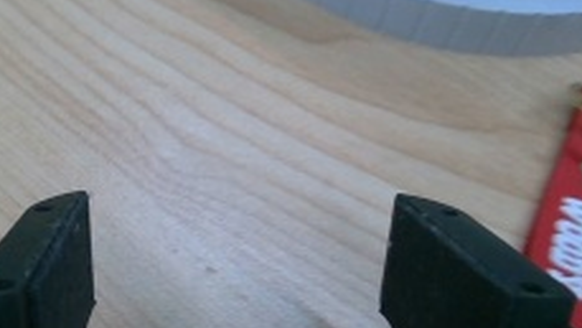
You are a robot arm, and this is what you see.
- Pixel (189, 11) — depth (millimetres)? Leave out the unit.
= 172
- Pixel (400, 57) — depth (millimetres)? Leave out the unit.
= 174
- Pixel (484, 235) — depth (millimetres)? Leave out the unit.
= 87
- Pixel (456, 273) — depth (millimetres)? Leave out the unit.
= 82
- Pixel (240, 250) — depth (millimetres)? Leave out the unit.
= 127
